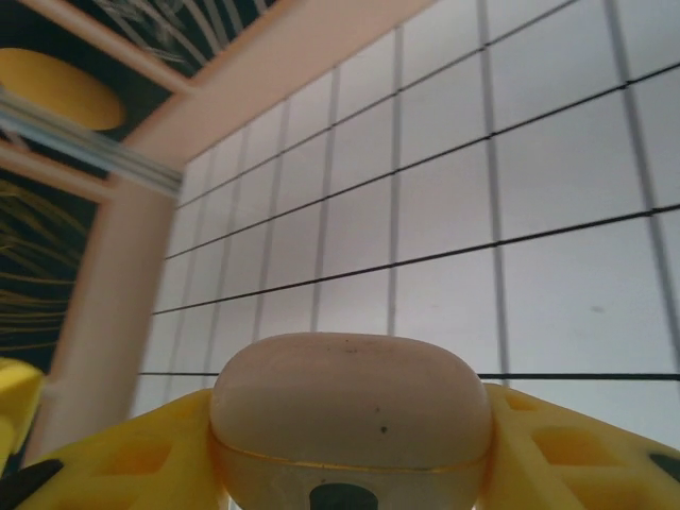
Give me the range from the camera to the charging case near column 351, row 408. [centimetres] 6.7 centimeters.
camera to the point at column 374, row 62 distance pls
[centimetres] 50.3 centimeters.
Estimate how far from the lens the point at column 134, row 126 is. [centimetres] 72.6 centimeters.
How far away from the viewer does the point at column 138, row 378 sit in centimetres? 69.3 centimeters.
